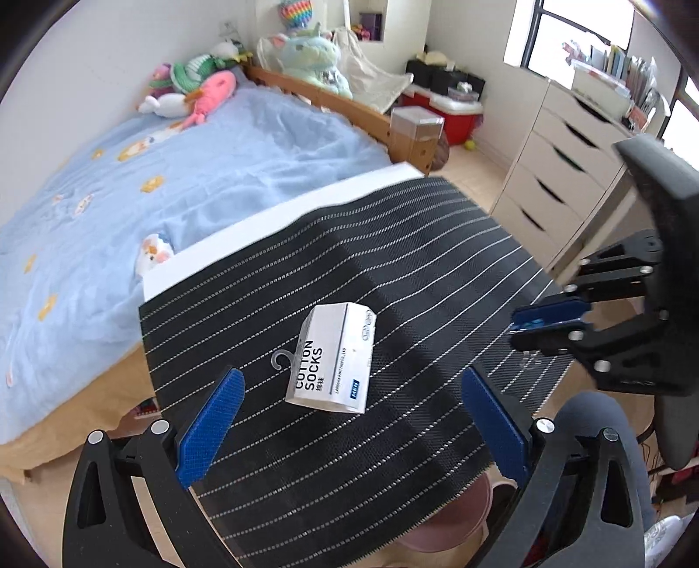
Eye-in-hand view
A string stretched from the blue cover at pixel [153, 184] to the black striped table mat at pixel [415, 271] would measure 61 cm.
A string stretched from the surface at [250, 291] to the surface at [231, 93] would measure 96 cm.
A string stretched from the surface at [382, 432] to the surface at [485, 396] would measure 12 cm.
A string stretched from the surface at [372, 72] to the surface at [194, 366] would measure 135 cm.
